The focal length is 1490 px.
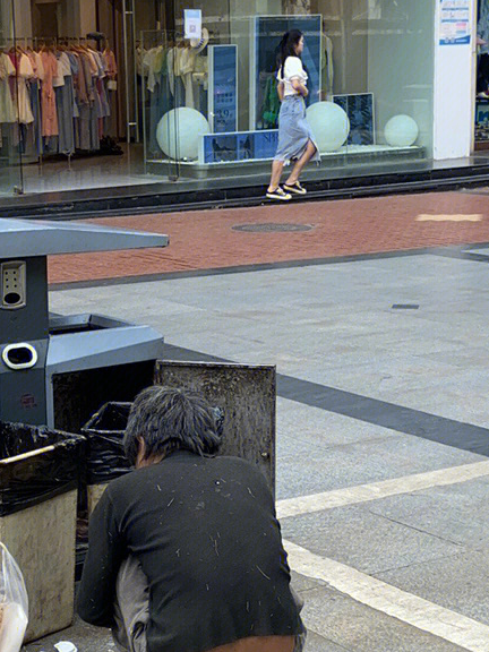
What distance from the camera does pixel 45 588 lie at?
5005 mm

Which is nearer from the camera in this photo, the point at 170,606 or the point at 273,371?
the point at 170,606

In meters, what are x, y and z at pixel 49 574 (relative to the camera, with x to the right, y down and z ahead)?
(-0.66, 0.84, 4.99)

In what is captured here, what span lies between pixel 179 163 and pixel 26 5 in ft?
9.46

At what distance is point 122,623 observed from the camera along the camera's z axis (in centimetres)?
435

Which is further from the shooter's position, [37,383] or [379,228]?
[379,228]

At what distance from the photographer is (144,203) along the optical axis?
18233 millimetres

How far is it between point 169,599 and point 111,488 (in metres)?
0.38

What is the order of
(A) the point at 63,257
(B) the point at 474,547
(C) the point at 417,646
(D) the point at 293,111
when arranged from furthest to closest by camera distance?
(D) the point at 293,111, (A) the point at 63,257, (B) the point at 474,547, (C) the point at 417,646

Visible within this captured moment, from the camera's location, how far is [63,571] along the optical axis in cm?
504

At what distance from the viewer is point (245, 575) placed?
4135mm

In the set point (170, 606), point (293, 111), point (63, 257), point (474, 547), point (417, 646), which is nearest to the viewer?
point (170, 606)

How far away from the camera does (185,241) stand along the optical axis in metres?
15.2

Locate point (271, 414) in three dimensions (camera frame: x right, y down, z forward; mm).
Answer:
(96, 324, 5428)

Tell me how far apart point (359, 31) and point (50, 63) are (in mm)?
4937

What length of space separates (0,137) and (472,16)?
769 cm

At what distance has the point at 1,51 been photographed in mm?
18683

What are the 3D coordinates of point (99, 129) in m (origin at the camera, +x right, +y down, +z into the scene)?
(-1.97, -2.66, 20.28)

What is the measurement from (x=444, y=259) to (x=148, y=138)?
24.7 feet

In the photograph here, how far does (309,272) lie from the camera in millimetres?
13101

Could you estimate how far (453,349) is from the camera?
977 centimetres

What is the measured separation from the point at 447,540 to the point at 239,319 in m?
4.85

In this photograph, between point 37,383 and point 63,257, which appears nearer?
point 37,383
